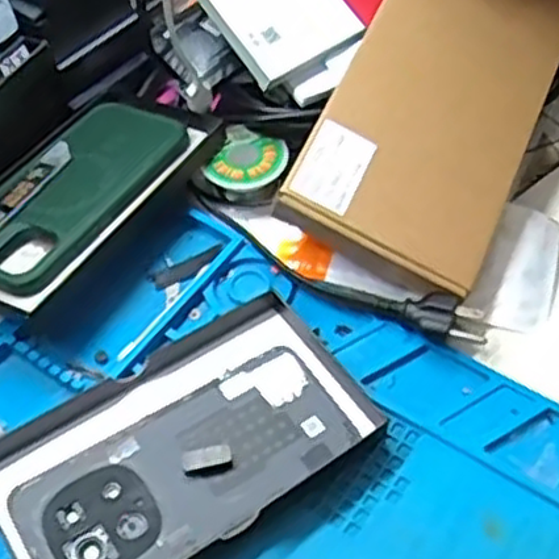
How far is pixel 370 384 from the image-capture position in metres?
0.447

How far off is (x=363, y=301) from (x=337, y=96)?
0.386 ft

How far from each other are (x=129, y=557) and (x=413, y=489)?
13.7cm

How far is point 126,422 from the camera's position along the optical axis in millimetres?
430

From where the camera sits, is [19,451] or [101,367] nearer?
[19,451]

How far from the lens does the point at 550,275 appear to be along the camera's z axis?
0.484 meters

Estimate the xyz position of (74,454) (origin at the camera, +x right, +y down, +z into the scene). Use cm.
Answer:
(-9.9, 8.5, 41.9)

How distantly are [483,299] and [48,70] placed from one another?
0.292 metres

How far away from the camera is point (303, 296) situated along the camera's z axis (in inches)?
18.93

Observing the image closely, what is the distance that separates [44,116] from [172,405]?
208 mm

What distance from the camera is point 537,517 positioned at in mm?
398

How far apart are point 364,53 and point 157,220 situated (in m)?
0.158

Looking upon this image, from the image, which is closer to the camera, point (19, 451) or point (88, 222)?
point (19, 451)

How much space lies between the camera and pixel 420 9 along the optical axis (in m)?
0.508

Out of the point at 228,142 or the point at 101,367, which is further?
the point at 228,142

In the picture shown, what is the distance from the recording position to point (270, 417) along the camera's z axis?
0.431 m

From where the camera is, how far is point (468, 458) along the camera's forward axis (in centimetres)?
41.8

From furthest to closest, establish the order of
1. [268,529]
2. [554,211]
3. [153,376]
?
[554,211] > [153,376] > [268,529]

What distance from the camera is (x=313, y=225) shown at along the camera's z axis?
1.497 feet

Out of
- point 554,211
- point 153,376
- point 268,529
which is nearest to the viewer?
point 268,529

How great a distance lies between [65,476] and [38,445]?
23mm

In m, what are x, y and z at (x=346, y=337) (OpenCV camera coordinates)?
(0.037, 0.032, 0.466)

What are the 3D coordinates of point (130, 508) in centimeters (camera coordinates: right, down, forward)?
(-6.9, 10.6, 40.1)
